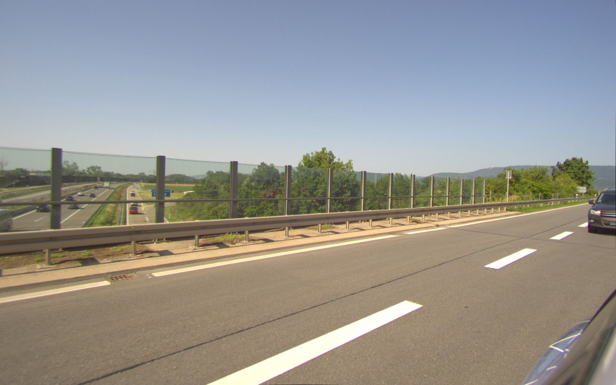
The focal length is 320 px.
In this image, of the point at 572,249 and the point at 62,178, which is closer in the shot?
the point at 62,178

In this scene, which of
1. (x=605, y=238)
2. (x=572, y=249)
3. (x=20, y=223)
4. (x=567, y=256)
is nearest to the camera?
(x=20, y=223)

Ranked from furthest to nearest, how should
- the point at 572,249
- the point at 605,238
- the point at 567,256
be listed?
the point at 605,238 > the point at 572,249 > the point at 567,256

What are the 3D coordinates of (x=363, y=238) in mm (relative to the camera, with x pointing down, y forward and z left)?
(1430, 9598, -1797)

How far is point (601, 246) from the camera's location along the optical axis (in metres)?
8.63

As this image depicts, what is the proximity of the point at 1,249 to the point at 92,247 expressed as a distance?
2007 millimetres

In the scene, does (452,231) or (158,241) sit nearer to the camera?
(158,241)

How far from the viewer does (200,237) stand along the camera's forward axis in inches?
290

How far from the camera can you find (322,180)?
3528 cm

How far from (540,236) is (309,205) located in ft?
88.4

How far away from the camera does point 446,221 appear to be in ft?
47.1

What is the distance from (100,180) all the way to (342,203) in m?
29.6

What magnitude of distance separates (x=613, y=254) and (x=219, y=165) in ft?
32.7

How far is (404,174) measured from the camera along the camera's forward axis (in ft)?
150

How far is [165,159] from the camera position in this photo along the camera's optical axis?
7768 millimetres

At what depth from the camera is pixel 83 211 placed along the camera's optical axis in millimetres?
6840

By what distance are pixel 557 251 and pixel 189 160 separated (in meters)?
9.45

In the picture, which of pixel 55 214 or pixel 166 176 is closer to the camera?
pixel 55 214

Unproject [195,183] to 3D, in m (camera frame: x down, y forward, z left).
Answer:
(-0.13, 8.33, 2.84)

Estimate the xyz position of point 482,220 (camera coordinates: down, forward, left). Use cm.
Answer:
(150, 1553, -871)

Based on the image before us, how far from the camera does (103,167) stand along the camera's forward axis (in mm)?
7032

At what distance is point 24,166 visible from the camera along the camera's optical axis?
6.16 m

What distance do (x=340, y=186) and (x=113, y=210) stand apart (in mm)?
29219
